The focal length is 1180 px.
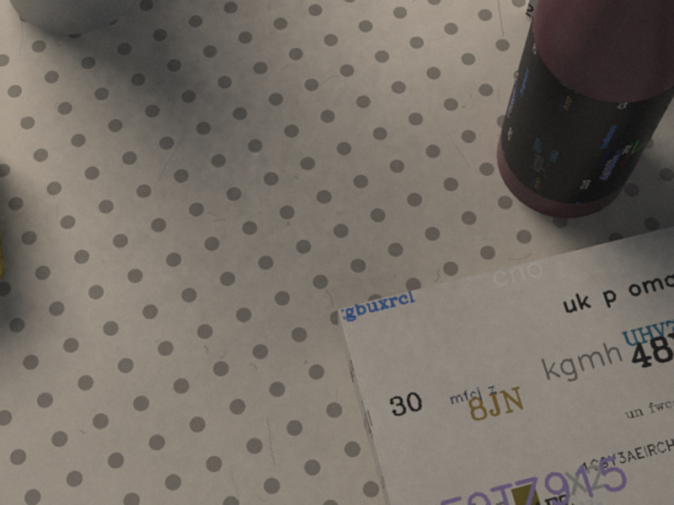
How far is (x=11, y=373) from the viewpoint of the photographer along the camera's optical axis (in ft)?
1.472

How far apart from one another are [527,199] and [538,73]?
0.084 m

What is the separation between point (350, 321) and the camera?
16.92 inches

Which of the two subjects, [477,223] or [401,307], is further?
[477,223]

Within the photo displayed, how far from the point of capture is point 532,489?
40.8 centimetres

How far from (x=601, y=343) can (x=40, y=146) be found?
238 millimetres

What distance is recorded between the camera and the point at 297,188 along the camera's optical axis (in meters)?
0.476

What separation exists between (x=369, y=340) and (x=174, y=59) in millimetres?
156

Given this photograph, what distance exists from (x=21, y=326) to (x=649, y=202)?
0.253m

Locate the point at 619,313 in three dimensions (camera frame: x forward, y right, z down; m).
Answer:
(0.431, 0.104, 0.022)

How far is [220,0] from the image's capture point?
1.667 feet

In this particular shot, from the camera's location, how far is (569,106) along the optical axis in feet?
1.284

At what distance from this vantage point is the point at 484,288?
0.434 meters

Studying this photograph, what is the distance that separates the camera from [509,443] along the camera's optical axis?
0.413m

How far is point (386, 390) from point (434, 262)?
6.7 centimetres

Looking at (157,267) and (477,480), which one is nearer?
(477,480)

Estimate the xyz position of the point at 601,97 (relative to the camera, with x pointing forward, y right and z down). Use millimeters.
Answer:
(379, 85, -50)

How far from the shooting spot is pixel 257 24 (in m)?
0.504

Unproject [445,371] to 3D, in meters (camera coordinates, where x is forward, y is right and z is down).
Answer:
(0.423, 0.039, 0.043)
